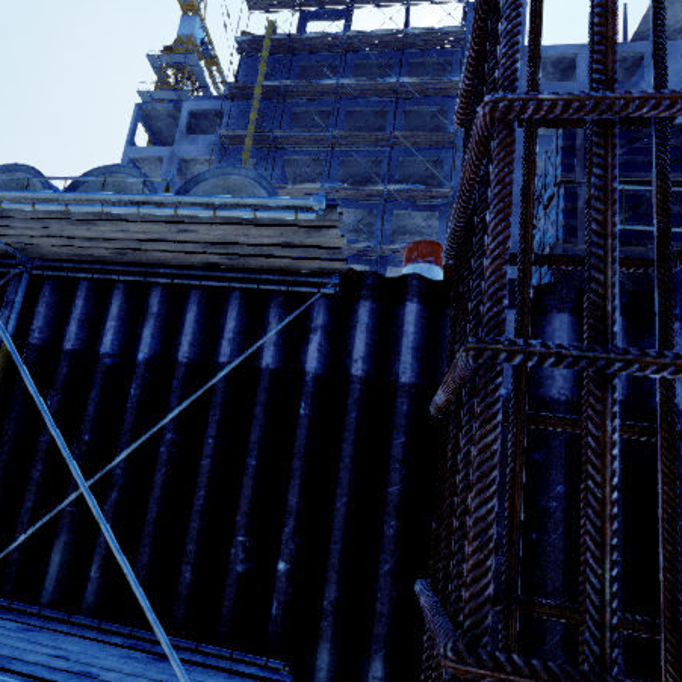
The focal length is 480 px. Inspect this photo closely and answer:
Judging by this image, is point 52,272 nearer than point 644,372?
No

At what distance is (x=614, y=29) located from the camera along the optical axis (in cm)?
86

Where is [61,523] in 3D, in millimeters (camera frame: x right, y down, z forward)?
(-3100, 2022, 4935)

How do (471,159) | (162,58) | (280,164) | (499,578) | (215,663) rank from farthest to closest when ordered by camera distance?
1. (162,58)
2. (280,164)
3. (499,578)
4. (215,663)
5. (471,159)

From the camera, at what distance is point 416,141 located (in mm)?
33445

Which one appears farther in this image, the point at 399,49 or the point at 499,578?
the point at 399,49

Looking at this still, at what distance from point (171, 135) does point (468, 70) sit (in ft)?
148

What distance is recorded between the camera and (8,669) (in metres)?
3.32

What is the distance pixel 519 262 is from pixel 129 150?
41409 millimetres

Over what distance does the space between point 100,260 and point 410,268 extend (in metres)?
4.01

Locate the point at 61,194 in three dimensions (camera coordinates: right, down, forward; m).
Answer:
(-2.54, -1.32, 4.25)

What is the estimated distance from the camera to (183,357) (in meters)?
5.42

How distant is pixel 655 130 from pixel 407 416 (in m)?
3.96

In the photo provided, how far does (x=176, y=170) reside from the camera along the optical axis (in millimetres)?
35629

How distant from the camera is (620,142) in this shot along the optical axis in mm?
6841

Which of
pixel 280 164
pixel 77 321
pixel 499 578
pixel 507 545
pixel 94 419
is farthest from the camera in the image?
pixel 280 164

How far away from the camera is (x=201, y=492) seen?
16.2ft

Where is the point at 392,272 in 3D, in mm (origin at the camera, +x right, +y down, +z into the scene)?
(3292, -4499, 33632)

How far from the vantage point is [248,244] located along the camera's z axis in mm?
4941

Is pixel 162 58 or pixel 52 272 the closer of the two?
pixel 52 272

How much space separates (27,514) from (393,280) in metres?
4.92

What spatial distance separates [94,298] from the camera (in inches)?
230

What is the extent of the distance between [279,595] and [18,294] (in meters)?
4.73
